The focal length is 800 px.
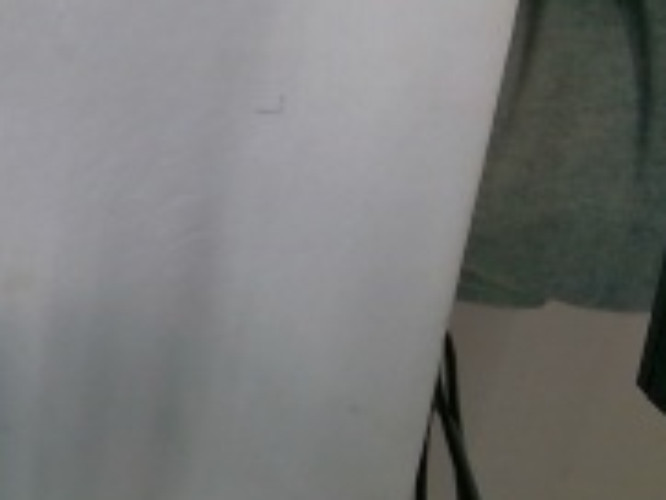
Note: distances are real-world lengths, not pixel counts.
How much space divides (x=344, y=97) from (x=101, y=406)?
11.3 cm

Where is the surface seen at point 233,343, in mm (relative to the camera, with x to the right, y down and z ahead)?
(-30, 27, 232)

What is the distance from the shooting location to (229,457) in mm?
247

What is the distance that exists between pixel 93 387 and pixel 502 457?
106.8 cm

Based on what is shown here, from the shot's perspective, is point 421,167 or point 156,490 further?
point 156,490

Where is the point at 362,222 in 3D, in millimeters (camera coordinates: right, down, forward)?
(7, -8, 227)

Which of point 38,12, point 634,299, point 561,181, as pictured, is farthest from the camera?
point 634,299

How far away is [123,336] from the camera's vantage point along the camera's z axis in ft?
0.731

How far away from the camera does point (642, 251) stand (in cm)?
37.9

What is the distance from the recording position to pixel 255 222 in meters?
0.220

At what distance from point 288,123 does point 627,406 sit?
3.737 ft

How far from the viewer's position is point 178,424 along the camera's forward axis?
0.238 meters

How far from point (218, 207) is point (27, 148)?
0.053 meters

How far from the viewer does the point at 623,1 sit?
35.6cm

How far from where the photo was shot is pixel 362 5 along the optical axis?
0.204 metres

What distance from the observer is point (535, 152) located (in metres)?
0.361

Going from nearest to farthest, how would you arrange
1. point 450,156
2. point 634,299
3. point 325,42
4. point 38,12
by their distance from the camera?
point 38,12 → point 325,42 → point 450,156 → point 634,299

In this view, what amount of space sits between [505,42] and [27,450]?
178 millimetres

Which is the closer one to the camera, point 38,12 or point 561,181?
point 38,12

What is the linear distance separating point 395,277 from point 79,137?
98 millimetres

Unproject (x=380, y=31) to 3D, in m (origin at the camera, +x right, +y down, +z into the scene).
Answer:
(0.011, -0.056, 0.208)

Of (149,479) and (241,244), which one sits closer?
(241,244)

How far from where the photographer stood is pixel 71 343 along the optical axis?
22.0 centimetres
